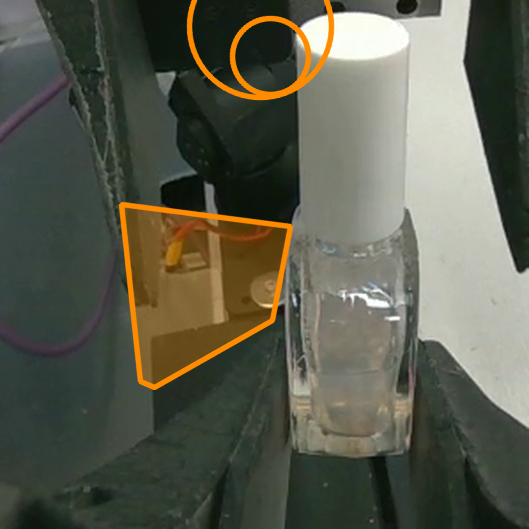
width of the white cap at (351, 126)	1.5 cm.
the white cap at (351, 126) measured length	3.2 cm.
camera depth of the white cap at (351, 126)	10.1 cm.
